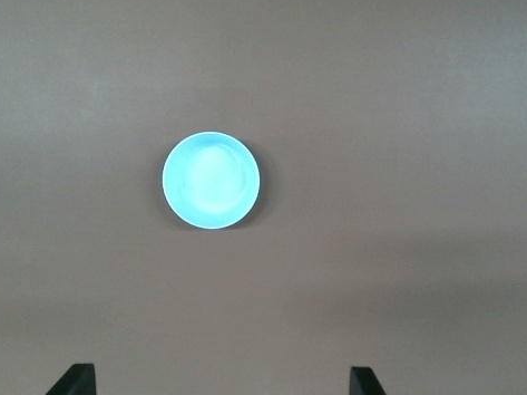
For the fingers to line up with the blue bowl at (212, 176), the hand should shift 43 millimetres left.
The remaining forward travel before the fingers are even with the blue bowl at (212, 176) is 417 millimetres.
